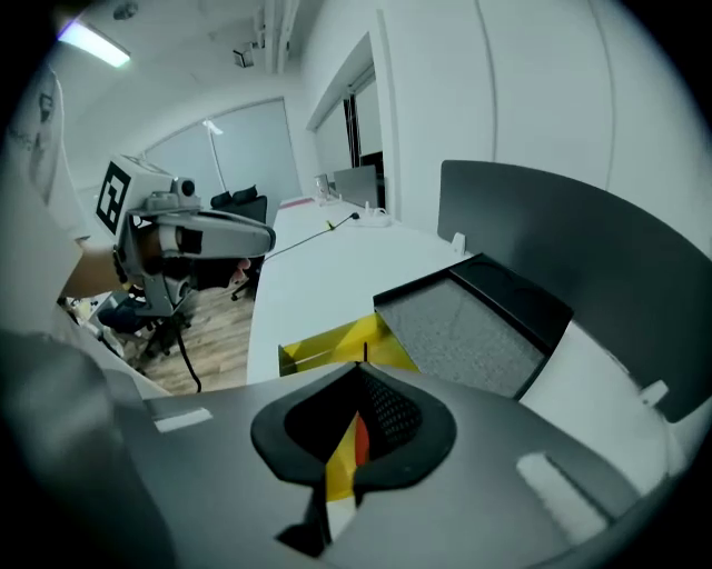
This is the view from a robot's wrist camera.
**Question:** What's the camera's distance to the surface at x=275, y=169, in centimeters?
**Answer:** 222.8 cm

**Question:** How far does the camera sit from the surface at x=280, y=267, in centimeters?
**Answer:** 52.5 cm

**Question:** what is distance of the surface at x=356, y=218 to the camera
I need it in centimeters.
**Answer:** 74.4 cm

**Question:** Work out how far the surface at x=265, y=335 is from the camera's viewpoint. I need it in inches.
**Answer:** 12.0 in

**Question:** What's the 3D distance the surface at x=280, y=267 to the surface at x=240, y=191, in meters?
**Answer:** 1.822 m

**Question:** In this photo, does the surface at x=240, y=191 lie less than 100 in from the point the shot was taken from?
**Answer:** yes

